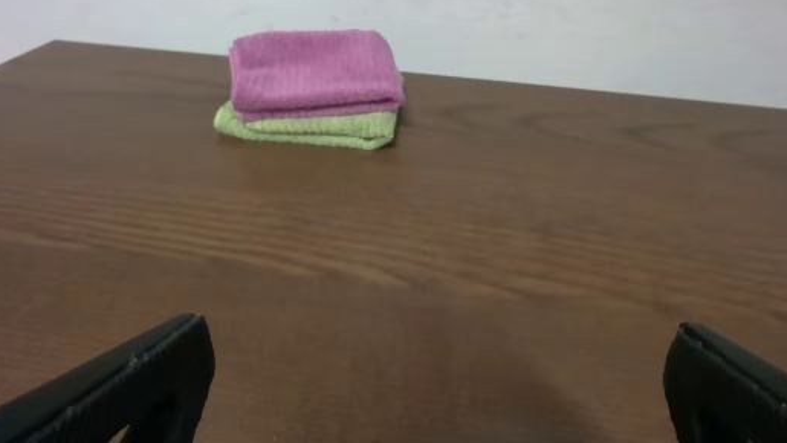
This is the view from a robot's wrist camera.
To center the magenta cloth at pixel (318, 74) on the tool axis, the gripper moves 11.0 cm to the left and 5.3 cm down.
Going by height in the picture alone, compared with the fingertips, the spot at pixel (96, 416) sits lower.
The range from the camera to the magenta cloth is 46.6 cm.
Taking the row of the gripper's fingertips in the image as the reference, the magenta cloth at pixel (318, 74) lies above it.
